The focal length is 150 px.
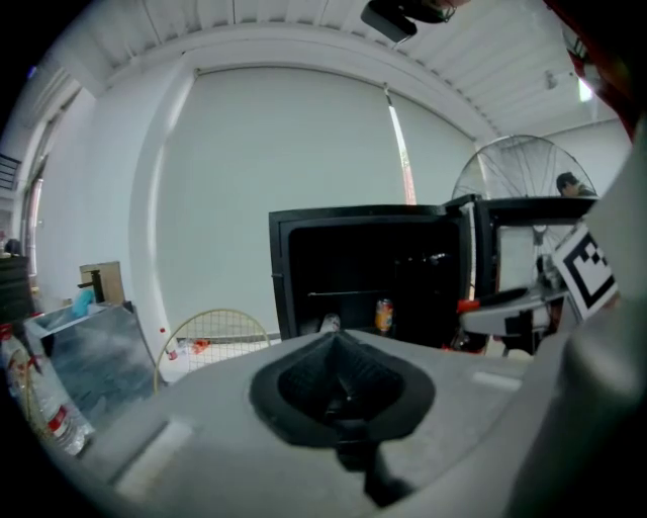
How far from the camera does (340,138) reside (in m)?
0.923

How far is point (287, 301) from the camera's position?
0.263 m

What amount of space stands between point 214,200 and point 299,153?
1.958 ft

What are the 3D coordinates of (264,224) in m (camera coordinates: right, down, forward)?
(-0.379, -0.184, 0.836)

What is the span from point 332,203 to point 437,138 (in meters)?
1.492

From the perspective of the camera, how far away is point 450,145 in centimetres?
125.6

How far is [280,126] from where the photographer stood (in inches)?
32.10

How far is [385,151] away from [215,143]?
121.0 centimetres

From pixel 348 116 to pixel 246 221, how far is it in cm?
107.1

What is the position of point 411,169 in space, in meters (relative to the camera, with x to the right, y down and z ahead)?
(0.687, -0.725, 1.097)

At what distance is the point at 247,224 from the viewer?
811 millimetres

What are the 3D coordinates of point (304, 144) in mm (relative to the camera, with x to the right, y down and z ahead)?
(-164, -730, 865)

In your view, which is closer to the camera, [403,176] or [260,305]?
[260,305]

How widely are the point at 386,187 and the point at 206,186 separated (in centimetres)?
119.8

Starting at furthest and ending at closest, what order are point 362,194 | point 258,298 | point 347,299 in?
point 362,194 → point 258,298 → point 347,299

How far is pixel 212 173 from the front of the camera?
2.402 ft

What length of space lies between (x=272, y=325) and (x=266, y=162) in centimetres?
100.9

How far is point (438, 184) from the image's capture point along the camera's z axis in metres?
1.186

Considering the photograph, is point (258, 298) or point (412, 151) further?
point (412, 151)

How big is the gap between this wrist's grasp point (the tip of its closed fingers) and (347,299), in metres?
0.477

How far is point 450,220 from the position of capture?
250 mm

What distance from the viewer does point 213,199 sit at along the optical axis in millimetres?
748

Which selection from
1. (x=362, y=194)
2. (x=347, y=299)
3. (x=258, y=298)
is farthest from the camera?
(x=362, y=194)

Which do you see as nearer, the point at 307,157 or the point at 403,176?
the point at 307,157

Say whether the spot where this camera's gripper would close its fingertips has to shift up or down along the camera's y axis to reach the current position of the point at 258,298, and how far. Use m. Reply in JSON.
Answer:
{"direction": "down", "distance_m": 0.203}

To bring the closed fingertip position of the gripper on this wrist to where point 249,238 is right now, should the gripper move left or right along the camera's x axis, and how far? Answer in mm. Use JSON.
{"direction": "left", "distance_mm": 471}

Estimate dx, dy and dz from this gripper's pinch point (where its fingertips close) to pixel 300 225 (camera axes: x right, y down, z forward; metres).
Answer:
(-0.057, -0.106, 0.143)
